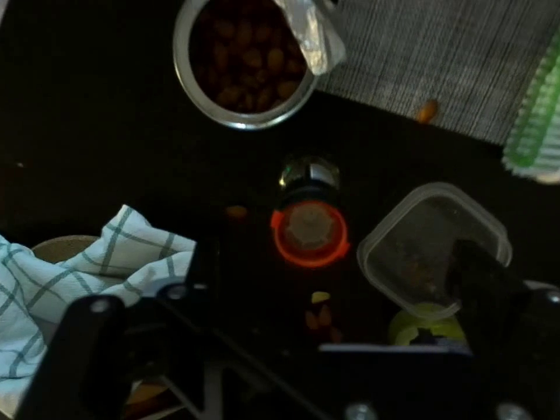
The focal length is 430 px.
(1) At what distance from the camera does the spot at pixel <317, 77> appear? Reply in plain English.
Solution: The depth of the spot at pixel <317, 77> is 25.0 cm.
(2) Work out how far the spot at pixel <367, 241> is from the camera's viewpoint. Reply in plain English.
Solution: Looking through the camera, the spot at pixel <367, 241> is about 33.5 cm away.
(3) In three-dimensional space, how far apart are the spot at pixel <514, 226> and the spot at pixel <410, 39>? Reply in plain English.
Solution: The 3D distance between the spot at pixel <514, 226> and the spot at pixel <410, 39> comes to 16.5 cm.
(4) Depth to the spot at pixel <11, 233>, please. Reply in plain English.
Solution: In this image, the depth of the spot at pixel <11, 233> is roughly 37.2 cm.
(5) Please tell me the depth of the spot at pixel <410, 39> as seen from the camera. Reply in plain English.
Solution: From where the picture was taken, the spot at pixel <410, 39> is about 30.5 cm away.
